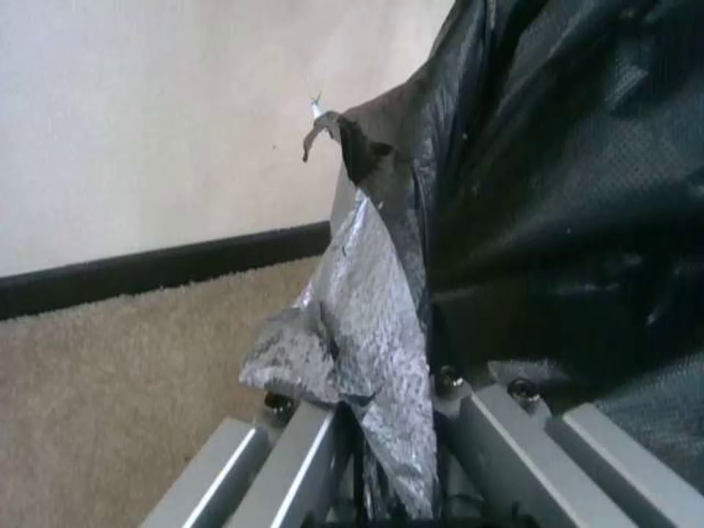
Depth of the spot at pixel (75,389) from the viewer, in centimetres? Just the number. 43.0
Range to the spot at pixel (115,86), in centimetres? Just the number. 35.8
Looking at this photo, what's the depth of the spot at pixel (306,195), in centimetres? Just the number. 54.7
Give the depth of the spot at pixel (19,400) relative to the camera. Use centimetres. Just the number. 41.1
